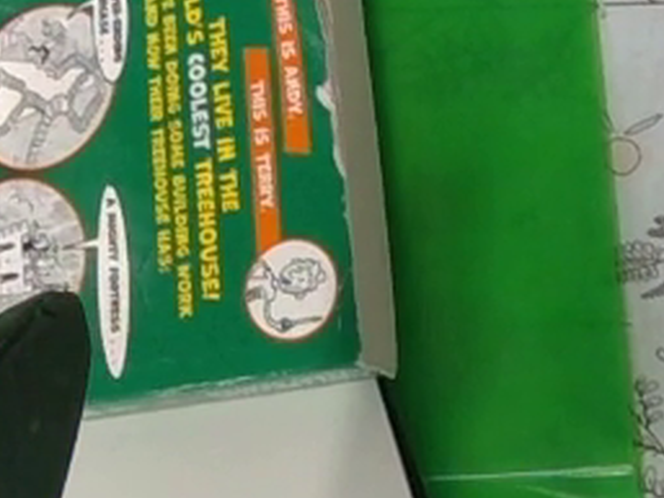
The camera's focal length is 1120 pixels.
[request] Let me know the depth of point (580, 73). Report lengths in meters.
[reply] 0.273 m
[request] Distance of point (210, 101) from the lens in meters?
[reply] 0.273 m
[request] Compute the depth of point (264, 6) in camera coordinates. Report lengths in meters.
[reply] 0.271 m
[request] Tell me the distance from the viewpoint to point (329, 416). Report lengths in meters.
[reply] 0.270 m
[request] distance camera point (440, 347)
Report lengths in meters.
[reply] 0.281 m
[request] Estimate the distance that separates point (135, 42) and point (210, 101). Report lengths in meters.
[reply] 0.029 m
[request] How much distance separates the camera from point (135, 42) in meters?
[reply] 0.284 m
